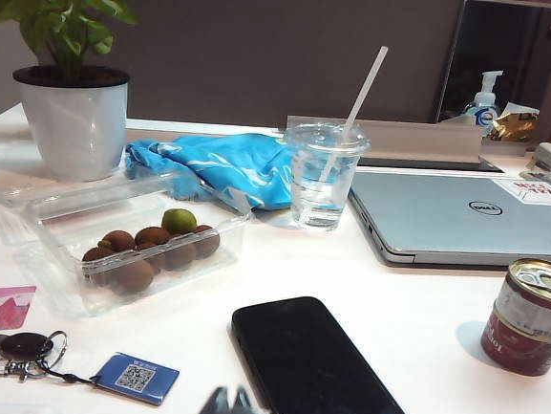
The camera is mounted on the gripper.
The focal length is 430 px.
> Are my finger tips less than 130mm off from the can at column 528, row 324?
no
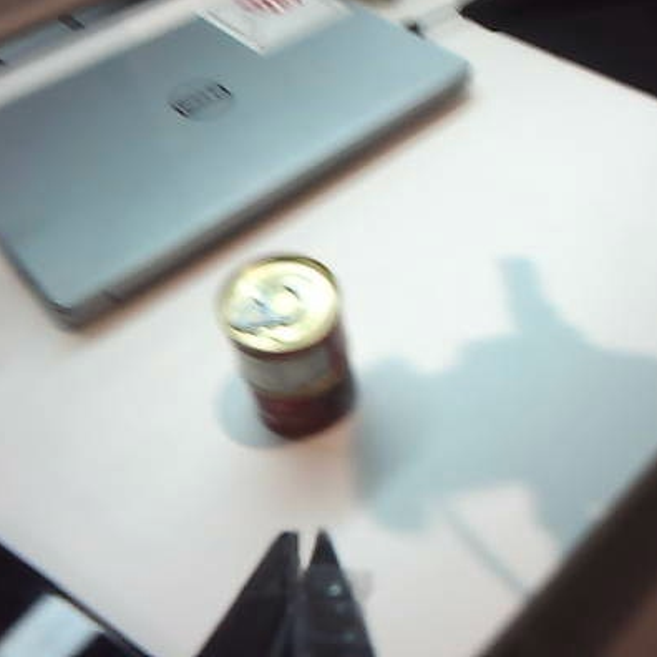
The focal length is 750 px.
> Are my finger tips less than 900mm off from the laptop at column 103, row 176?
yes
